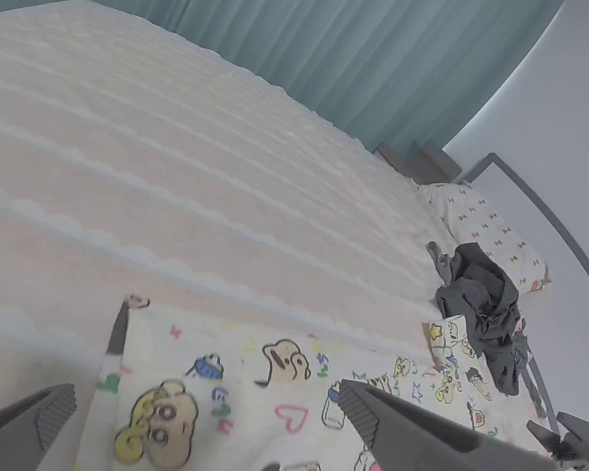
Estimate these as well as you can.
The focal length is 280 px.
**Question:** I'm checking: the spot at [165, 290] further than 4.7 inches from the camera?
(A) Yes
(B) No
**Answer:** (A)

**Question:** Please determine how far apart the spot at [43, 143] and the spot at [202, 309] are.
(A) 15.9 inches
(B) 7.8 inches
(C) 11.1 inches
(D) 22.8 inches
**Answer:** (B)

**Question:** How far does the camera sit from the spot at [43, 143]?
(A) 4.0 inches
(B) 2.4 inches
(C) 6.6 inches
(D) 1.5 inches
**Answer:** (C)

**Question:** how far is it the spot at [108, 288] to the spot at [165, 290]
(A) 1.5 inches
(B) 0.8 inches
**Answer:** (A)

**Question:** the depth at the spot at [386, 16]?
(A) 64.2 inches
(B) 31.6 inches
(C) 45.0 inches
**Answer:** (C)

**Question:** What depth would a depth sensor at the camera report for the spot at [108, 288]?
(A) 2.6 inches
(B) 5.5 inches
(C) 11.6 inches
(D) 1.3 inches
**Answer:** (B)

